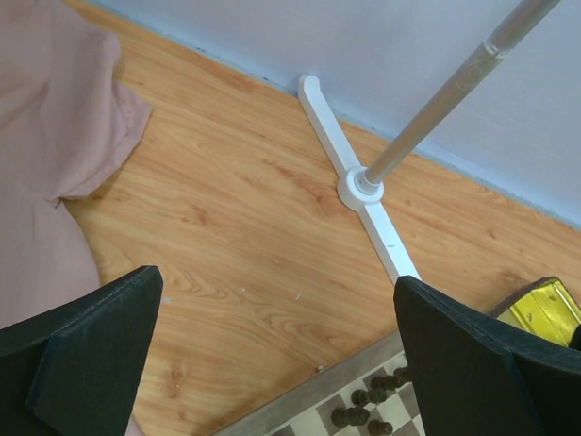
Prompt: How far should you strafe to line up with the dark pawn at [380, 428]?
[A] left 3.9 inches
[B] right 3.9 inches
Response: [B]

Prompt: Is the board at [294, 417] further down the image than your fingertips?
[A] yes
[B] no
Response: [A]

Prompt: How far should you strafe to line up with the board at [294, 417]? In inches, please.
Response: right 0.6 inches

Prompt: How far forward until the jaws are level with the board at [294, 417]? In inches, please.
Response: 1.2 inches

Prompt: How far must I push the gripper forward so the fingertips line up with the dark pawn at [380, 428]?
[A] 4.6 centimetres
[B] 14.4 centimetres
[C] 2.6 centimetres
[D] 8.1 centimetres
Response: [C]

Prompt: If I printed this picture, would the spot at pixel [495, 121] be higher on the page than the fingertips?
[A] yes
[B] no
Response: [A]

